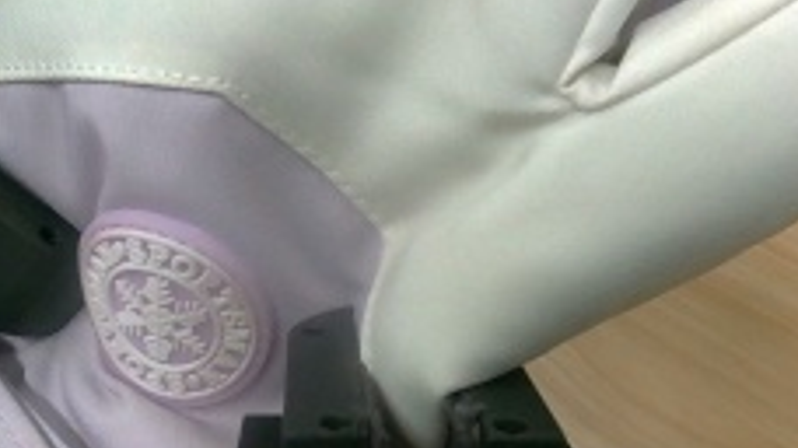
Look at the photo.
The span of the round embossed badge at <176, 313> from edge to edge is three centimetres.
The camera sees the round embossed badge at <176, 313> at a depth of ten centimetres.
